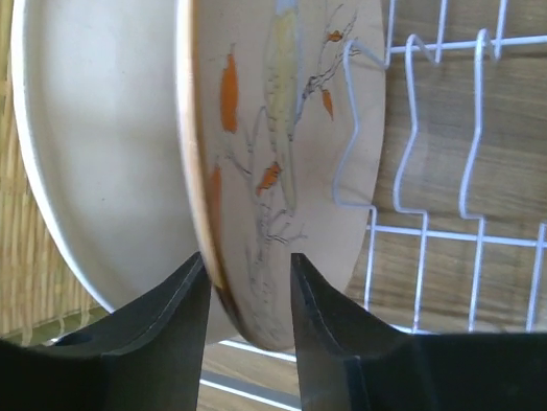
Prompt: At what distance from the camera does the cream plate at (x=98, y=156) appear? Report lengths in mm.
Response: 120

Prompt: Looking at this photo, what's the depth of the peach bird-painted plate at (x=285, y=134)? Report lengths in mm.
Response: 160

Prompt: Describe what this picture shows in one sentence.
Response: Black gripper fingers are at the edge of a plate painted with a bird and orange leaves, which stands in a white wire rack beside another pale dish.

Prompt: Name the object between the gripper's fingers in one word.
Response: Plate

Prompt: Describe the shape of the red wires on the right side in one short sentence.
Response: The wires are white, not red, and they are bent into upright prongs.

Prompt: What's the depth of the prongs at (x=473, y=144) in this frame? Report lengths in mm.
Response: 257

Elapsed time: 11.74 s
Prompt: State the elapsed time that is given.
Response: 11.74 s

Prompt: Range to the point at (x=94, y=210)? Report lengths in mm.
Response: 123

